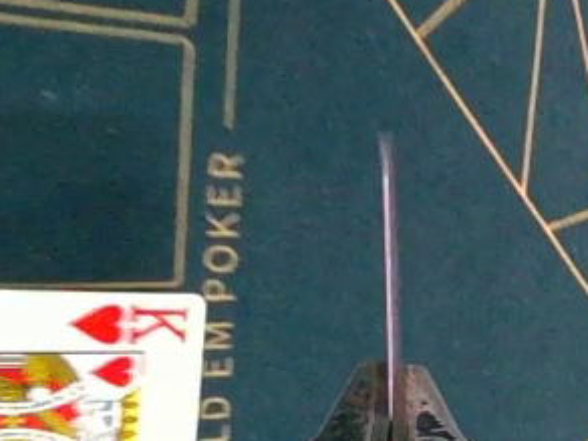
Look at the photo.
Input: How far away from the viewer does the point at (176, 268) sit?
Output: 0.219 metres.
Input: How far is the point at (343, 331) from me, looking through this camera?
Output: 0.238 metres.
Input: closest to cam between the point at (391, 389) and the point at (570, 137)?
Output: The point at (391, 389).
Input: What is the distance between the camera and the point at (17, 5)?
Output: 0.200 metres.
